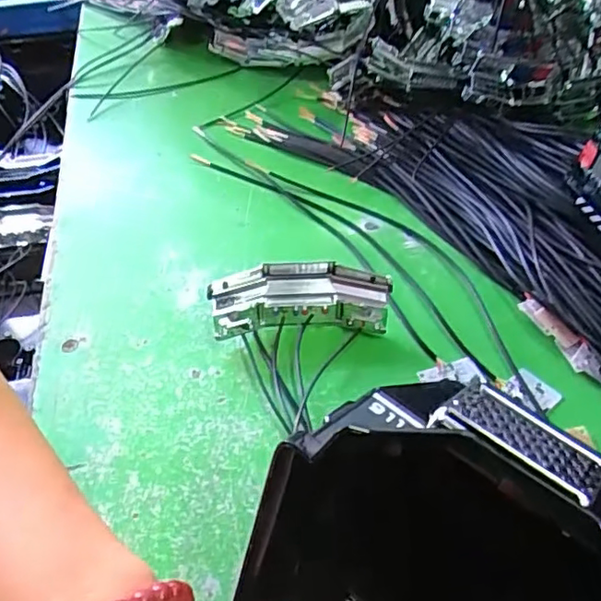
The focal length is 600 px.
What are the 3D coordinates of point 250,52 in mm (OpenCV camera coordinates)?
(-45, -220, 536)

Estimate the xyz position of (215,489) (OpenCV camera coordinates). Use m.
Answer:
(-0.040, 0.089, 0.285)

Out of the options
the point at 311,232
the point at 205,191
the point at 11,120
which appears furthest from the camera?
the point at 11,120

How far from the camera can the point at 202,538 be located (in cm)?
27.0

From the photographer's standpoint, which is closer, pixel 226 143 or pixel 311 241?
pixel 311 241

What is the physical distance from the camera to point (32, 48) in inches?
30.36

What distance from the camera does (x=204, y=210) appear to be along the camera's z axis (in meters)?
0.428

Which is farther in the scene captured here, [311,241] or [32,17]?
[32,17]

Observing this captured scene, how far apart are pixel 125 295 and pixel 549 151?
296 mm

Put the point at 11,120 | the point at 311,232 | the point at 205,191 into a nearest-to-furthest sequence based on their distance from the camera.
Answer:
the point at 311,232, the point at 205,191, the point at 11,120

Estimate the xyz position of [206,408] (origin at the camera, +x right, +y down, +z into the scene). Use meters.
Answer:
(-0.049, 0.056, 0.315)

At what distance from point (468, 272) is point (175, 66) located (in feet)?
1.173

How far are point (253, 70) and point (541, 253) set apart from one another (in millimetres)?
315

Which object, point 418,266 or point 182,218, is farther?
point 182,218

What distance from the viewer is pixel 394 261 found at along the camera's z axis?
1.240ft

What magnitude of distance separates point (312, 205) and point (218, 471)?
0.206 meters

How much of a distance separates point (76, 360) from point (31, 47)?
598mm

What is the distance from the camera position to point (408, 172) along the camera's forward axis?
43.0cm

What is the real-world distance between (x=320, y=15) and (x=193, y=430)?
33.9 cm

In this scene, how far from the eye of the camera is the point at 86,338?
1.145 ft

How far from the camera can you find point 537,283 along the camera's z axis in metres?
0.348

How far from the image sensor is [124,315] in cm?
36.0

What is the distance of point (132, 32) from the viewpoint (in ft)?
1.915
